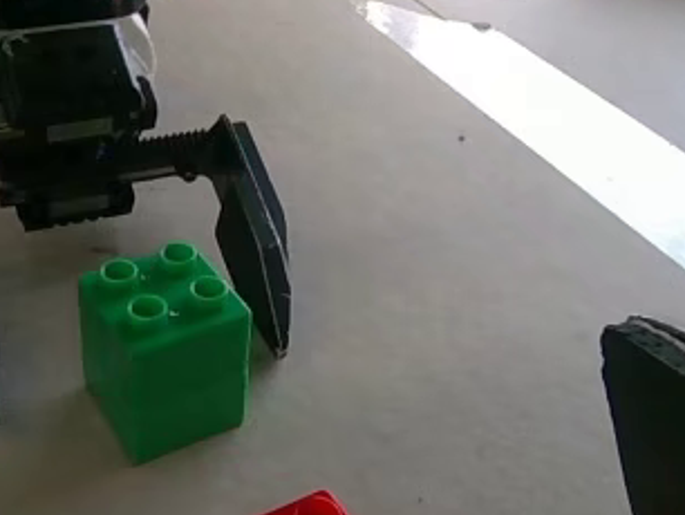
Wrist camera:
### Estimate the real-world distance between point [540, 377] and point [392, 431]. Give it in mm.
48

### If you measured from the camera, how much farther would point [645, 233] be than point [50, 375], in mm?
89

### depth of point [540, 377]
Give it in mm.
253

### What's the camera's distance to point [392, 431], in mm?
230

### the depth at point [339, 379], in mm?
242

